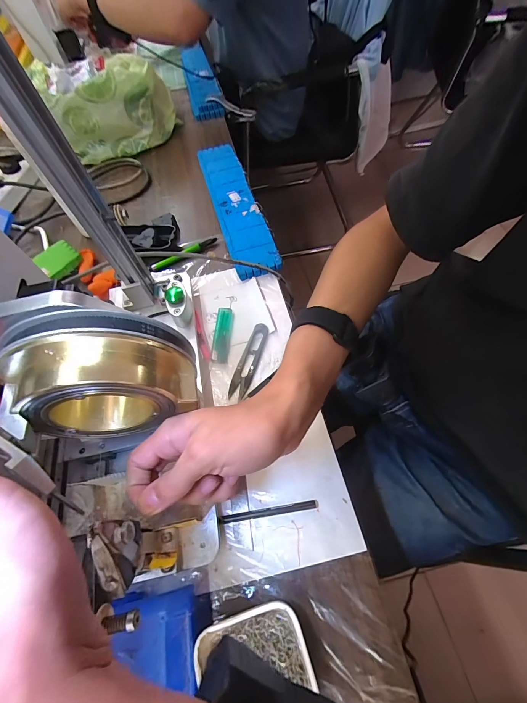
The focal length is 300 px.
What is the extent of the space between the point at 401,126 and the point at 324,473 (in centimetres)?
176.3

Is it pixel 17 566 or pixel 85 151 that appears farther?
pixel 85 151

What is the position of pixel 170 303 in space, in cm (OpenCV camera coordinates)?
(-11.5, -5.9, 37.2)

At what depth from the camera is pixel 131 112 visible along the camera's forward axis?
597 mm

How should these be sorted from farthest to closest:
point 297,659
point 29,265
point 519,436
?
point 29,265 > point 519,436 > point 297,659

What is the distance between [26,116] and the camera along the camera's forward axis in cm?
22.4

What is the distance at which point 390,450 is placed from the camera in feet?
1.404

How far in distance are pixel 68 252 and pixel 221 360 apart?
1.037 ft

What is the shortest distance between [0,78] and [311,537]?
0.425 meters

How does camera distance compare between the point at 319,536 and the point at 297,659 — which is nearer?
the point at 297,659

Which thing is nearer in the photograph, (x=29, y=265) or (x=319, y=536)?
(x=319, y=536)

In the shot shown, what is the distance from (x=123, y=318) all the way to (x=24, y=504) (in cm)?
10.4

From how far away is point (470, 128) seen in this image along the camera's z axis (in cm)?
23.7

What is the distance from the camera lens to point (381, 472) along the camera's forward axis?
41.9 centimetres

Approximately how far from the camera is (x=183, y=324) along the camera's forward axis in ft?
1.270

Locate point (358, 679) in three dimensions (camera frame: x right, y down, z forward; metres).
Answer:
(0.072, 0.251, 0.231)

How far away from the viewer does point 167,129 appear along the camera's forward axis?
66.2 cm

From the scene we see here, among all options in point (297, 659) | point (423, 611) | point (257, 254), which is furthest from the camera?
point (423, 611)

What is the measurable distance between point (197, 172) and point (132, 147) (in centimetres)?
16.9

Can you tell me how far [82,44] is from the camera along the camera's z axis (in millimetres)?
832

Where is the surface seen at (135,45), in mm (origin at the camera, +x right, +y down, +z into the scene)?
(-308, -736, 729)

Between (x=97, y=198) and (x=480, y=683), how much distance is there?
1.219 m

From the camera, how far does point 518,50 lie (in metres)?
0.207
